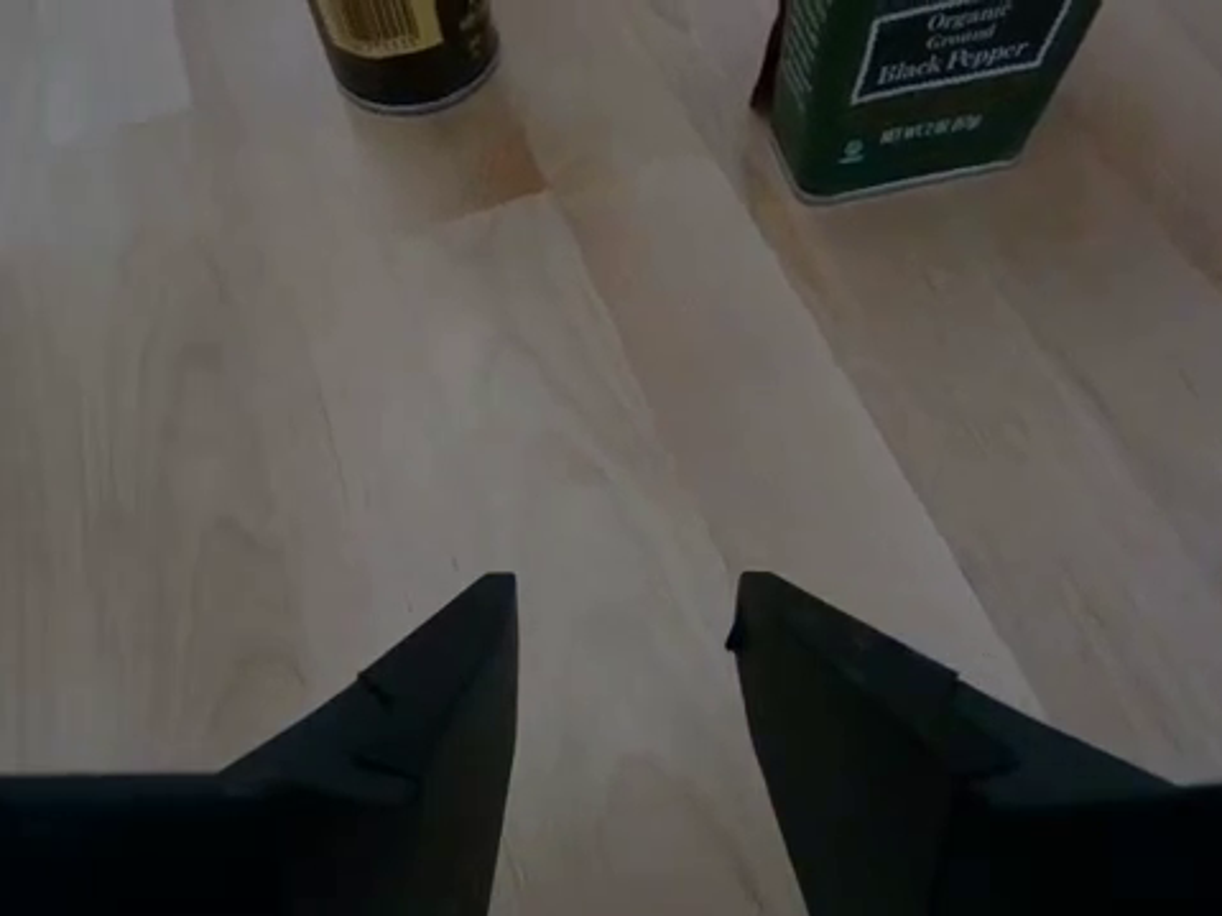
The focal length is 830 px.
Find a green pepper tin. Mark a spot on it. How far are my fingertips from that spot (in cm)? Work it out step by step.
Where the fingertips would meet: at (629, 604), depth ≈ 10.9 cm
Green pepper tin: at (906, 90), depth ≈ 17.9 cm
Forward = object depth − fingertip depth = 17.9 − 10.9 = 7.0 cm
Right of the fingertips ≈ 6.8 cm
Down from the fingertips ≈ -10.0 cm
Straight-line distance = √(forward² + right² + down²) = √(7.0² + 6.8² + (-10.0)²) = 14.0 cm
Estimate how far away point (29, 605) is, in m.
0.179
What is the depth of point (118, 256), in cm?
22.0
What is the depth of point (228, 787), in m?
0.035
